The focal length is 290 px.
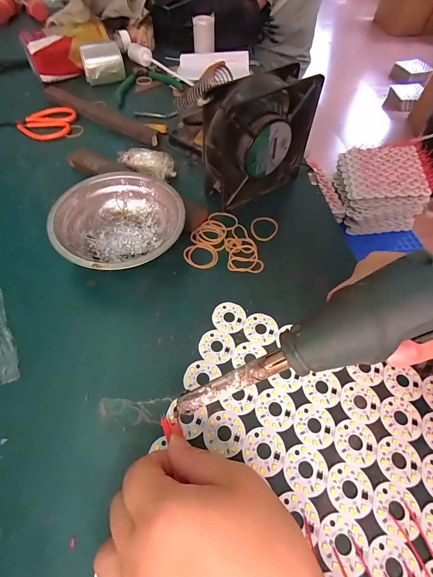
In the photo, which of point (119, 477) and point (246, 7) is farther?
point (246, 7)

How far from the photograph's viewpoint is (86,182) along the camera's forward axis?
30.7 cm

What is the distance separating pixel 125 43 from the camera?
55.1cm

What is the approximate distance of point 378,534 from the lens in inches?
7.31

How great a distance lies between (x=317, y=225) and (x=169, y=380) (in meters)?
0.239

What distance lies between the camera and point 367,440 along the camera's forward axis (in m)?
0.215

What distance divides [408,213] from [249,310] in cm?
91.5

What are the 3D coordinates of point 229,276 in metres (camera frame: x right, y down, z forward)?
(0.013, -0.013, 0.296)

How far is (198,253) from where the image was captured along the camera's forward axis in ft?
1.023

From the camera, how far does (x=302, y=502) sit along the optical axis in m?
0.194

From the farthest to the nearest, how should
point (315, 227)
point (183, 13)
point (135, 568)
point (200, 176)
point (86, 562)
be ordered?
point (183, 13)
point (200, 176)
point (315, 227)
point (86, 562)
point (135, 568)

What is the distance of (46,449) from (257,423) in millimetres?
155

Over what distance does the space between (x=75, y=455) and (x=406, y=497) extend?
232mm

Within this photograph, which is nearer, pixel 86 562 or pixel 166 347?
pixel 86 562

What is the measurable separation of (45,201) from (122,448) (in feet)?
0.974

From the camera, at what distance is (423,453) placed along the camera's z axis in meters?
0.212

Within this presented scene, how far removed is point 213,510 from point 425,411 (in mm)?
190

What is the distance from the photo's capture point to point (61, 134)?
432 millimetres

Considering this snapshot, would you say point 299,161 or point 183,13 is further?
point 183,13

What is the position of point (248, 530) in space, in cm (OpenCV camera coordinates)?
(1.5, 11.2, 13.3)

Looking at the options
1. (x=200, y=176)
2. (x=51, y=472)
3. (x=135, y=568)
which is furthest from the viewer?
(x=200, y=176)

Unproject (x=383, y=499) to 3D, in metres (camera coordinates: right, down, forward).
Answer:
(0.113, 0.143, 0.196)

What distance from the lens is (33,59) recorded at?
1.590 ft
